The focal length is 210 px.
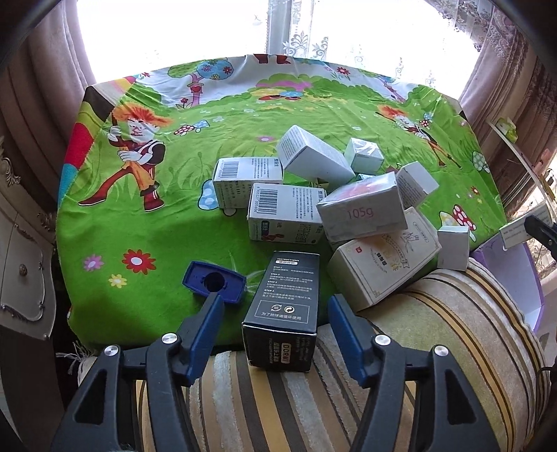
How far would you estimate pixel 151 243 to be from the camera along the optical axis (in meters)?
0.200

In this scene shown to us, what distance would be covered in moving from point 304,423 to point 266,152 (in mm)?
300

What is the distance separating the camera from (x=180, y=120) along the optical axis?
1.101 ft

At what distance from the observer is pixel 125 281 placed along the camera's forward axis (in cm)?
16.1

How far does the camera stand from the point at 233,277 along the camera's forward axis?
0.544 feet

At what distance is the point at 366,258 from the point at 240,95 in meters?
0.446

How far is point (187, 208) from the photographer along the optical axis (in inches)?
8.81

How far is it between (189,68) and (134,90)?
0.187m

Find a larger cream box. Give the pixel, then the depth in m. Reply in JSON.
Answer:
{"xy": [383, 268], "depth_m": 0.147}

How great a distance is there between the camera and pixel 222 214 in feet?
0.728

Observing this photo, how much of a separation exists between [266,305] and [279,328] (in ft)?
0.061

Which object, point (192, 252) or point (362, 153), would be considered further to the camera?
point (362, 153)

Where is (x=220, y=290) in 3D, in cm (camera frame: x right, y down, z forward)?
(-4.3, 3.9, 16.1)

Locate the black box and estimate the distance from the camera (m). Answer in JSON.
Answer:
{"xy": [284, 309], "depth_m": 0.112}

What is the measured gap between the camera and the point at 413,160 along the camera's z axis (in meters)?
0.318

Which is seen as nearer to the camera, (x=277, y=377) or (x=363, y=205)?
(x=277, y=377)

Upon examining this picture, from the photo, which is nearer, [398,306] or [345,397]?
[345,397]

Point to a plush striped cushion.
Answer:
[453,323]

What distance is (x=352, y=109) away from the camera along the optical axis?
0.401 m

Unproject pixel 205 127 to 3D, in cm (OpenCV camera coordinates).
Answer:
(-11.9, -19.4, 31.8)
